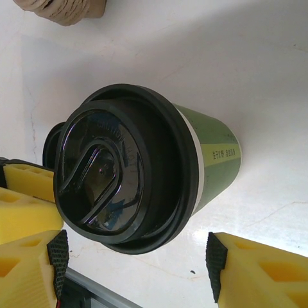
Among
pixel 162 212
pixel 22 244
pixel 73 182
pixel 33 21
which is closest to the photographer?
pixel 22 244

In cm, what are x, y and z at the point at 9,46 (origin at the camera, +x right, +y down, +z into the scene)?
(-26.1, -19.6, 43.5)

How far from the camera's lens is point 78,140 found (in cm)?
13.0

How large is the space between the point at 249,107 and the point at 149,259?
18.3 centimetres

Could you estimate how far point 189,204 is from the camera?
115 mm

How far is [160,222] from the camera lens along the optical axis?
0.382 ft

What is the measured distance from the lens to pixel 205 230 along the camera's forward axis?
9.13 inches

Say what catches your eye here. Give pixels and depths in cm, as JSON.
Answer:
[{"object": "cup", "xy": [142, 173], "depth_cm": 10.6}]

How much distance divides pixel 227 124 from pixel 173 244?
0.128 m

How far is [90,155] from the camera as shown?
0.128m

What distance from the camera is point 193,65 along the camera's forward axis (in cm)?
22.9

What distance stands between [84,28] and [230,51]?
0.645 feet

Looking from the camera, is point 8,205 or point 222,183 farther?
point 222,183

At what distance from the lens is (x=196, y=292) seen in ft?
0.793

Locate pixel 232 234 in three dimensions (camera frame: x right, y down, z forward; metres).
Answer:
(0.066, 0.067, 0.217)

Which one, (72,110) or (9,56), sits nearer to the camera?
(72,110)

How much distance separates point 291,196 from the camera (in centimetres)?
19.0

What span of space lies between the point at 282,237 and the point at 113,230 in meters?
0.141
